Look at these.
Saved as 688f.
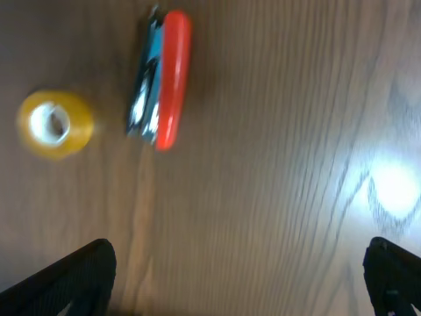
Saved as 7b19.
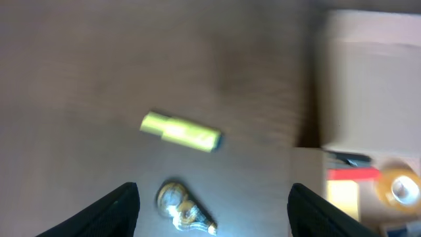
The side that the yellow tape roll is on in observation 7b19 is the right.
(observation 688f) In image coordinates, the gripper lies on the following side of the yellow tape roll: right.
